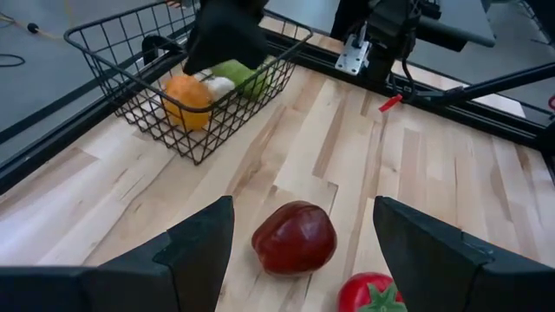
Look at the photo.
- finger alignment to the yellow-orange toy lemon (meters): left 0.144, then up 0.010
- the dark maroon apple camera depth (meters): 0.270
- the yellow-orange toy lemon axial distance ahead of gripper (meters): 0.314
